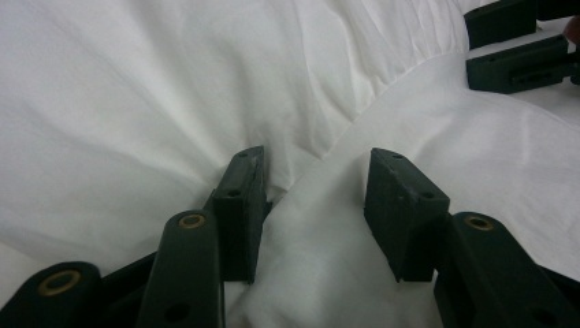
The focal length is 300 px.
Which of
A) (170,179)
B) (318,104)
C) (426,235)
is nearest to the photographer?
(426,235)

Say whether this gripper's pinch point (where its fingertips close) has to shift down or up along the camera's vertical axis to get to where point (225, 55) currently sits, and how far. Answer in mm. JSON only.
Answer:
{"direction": "up", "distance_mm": 55}

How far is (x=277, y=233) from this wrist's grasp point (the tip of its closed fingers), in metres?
0.02

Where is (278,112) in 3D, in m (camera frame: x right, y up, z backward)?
(-0.006, 0.025, -0.143)

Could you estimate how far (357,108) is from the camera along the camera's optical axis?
0.580 feet

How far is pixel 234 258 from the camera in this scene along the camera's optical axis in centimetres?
8.3

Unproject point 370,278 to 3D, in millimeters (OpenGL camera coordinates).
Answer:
(26, -37, -97)

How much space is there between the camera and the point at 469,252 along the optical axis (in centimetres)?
6.3

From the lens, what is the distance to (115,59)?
0.348 feet

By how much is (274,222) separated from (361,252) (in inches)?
1.35

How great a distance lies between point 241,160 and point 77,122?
0.180 ft

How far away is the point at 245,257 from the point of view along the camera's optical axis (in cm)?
8.3

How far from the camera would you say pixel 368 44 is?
7.42 inches

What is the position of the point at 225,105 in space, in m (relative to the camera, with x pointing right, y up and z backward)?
(-0.028, 0.025, -0.128)

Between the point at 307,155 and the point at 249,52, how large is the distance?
0.06 meters

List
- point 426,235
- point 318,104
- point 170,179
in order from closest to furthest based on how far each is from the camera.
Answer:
point 426,235 → point 170,179 → point 318,104

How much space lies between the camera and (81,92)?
98mm

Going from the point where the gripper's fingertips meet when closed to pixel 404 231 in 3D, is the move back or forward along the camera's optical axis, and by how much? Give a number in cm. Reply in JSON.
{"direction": "back", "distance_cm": 3.2}

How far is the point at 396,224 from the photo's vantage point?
0.283ft

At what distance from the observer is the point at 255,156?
10.5cm

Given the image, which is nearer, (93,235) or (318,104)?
(93,235)

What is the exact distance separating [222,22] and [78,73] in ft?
0.20

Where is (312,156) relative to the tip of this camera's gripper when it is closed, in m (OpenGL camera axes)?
(0.002, 0.011, -0.037)

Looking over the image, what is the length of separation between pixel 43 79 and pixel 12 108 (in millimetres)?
12

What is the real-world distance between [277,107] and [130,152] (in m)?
0.07

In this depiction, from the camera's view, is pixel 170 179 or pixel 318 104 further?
pixel 318 104
